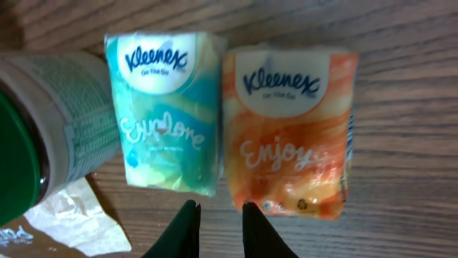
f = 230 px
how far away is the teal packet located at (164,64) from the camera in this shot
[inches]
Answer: 3.8 in
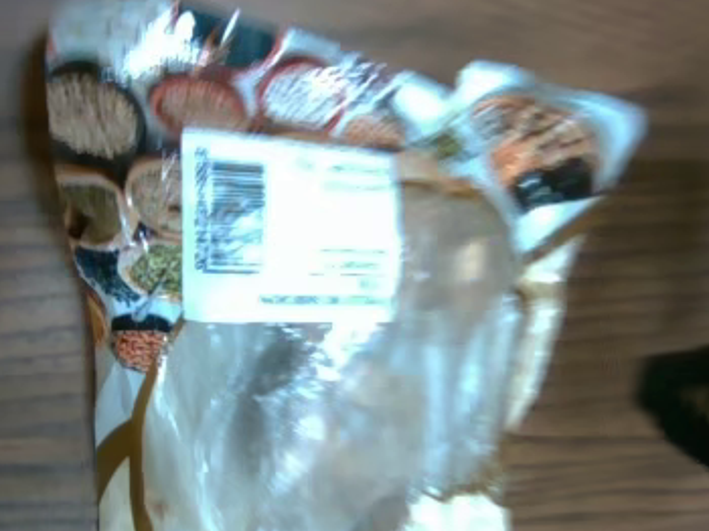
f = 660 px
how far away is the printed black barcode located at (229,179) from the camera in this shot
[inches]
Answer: 6.5 in
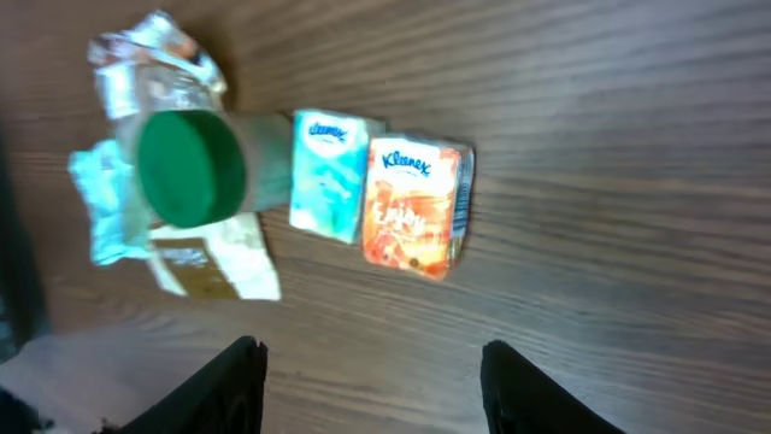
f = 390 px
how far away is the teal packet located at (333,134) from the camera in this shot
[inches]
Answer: 8.9 in
